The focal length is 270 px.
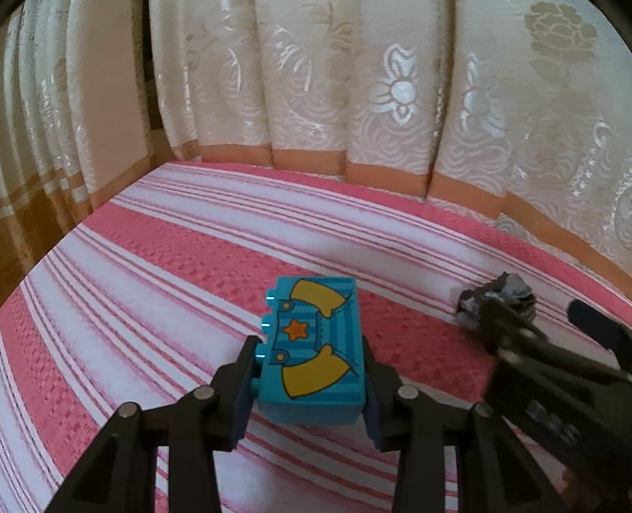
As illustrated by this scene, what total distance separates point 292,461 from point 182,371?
3.11 inches

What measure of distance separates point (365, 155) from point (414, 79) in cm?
10.3

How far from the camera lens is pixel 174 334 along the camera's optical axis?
143 millimetres

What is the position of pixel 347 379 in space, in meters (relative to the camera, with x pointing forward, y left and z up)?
(0.086, -0.012, -0.043)

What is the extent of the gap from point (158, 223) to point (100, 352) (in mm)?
147

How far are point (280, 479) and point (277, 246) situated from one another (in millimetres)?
165

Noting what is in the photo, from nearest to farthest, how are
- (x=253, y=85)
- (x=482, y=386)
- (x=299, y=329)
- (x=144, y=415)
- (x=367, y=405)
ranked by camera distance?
(x=144, y=415)
(x=367, y=405)
(x=299, y=329)
(x=482, y=386)
(x=253, y=85)

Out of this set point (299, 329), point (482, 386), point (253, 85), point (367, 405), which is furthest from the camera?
point (253, 85)

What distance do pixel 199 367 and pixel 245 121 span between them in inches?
11.23

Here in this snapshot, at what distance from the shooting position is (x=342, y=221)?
0.793 ft

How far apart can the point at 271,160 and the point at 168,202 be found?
140mm

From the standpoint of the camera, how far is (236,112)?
285 mm

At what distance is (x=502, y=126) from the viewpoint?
0.182 meters

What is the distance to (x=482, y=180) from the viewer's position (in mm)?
229

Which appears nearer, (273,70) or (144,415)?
(144,415)

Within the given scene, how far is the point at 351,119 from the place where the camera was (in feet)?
0.820

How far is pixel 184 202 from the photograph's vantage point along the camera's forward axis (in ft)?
0.866

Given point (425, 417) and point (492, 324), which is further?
point (492, 324)

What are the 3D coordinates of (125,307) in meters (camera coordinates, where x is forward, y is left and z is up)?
(0.155, 0.140, -0.035)

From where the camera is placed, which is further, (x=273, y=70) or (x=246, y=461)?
(x=273, y=70)

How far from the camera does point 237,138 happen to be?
313mm

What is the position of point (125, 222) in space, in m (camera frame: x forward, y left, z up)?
(0.237, 0.212, 0.042)

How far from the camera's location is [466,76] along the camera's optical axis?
0.541 feet
